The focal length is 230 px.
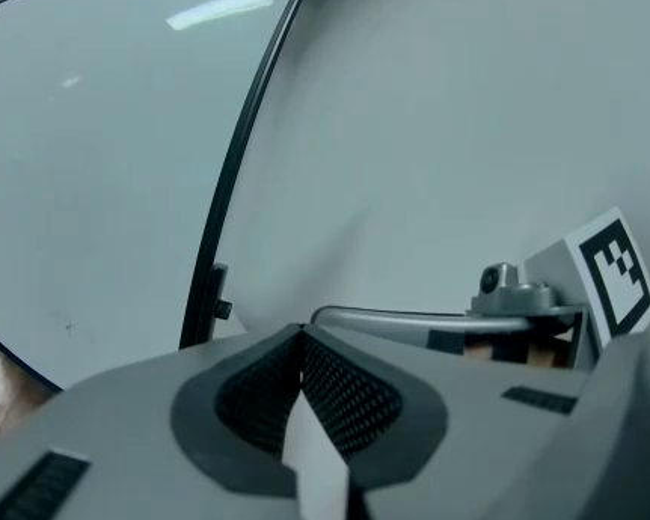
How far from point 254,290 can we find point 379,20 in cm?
164.1

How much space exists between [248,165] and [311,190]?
672mm

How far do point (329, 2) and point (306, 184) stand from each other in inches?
69.82

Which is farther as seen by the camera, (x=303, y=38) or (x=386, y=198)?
(x=303, y=38)

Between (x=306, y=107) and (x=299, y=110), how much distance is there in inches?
3.19

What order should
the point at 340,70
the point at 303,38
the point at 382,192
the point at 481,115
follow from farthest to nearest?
the point at 303,38, the point at 340,70, the point at 382,192, the point at 481,115

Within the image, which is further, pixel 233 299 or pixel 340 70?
pixel 233 299

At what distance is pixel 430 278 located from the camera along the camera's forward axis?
611 millimetres

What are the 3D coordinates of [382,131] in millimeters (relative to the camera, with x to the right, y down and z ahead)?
(228, -472, 762)

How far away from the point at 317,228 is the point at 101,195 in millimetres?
760

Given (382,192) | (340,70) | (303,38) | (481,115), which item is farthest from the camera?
(303,38)

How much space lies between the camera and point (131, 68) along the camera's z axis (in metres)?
0.243

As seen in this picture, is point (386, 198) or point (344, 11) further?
point (344, 11)

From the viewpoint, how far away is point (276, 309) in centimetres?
106.1

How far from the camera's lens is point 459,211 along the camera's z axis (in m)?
0.570

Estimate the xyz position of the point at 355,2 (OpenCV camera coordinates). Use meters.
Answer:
(0.274, -1.698, 0.936)

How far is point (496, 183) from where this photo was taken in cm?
50.0

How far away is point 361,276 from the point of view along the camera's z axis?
0.770m

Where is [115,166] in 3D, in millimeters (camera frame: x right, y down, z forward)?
(-367, -148, 278)

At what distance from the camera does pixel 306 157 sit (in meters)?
1.068

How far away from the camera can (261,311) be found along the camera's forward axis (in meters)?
1.145

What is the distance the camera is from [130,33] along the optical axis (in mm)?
216

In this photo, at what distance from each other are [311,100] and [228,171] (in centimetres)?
117.3
